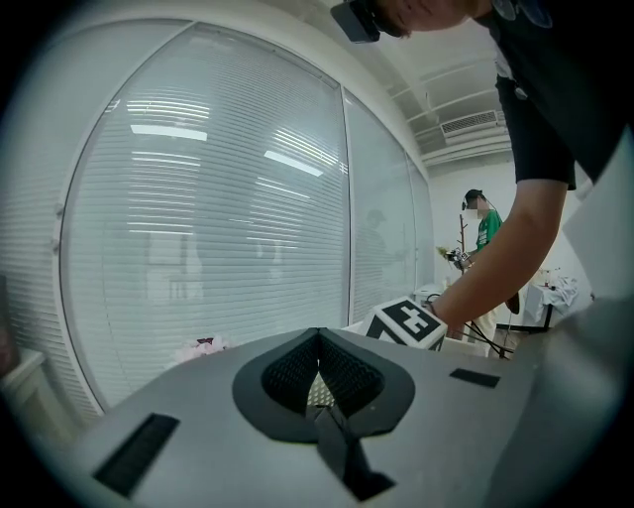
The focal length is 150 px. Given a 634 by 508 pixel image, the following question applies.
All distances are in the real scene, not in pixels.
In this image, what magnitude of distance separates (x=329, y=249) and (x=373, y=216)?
413 millimetres

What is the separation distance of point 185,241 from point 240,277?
7.31 inches

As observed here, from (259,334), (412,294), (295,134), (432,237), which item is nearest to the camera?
(259,334)

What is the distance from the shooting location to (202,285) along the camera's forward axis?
0.353m

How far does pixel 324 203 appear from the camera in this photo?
0.623 meters

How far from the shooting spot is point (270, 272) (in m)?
0.483

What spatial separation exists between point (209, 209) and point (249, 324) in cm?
37.2

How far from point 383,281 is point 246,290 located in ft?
2.678

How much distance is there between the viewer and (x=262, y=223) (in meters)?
0.463

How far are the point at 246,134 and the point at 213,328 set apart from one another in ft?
2.119

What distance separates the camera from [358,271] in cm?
74.8

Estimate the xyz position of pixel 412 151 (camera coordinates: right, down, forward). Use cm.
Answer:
(128.8, -142.5, 159.0)

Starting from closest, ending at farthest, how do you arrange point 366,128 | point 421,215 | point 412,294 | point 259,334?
point 259,334 < point 366,128 < point 412,294 < point 421,215

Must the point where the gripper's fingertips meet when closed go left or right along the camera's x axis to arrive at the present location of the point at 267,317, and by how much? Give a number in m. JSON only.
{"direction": "left", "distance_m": 0.179}

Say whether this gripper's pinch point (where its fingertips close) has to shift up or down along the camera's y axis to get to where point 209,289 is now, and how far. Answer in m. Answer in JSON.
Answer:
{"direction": "down", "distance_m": 0.041}

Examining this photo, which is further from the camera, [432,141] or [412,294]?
[432,141]

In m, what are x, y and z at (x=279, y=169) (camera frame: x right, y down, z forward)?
(-0.140, -0.318, 0.495)

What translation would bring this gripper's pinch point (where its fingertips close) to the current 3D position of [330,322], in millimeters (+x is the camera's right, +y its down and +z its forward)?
(49, 254, 539)

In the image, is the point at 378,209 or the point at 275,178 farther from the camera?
the point at 378,209

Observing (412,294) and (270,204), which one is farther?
(412,294)

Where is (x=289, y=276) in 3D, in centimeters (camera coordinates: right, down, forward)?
(-10.1, 7.3, 52.6)

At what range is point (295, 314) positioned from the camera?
54.2 centimetres

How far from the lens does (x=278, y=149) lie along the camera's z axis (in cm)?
48.9

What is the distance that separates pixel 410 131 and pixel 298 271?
9.106ft

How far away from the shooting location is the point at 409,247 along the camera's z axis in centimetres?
123.2

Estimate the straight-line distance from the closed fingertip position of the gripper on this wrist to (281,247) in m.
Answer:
0.427

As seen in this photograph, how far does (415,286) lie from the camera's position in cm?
135.1
